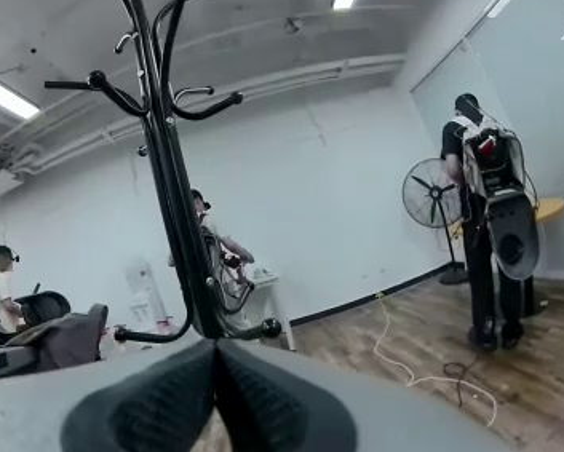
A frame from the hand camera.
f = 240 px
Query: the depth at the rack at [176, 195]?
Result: 12.1 in
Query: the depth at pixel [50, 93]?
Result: 79.3 in
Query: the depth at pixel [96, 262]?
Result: 101.1 in
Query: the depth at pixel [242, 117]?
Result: 118.8 in
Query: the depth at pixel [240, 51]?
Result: 108.8 in
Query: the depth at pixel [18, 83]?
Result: 61.2 in
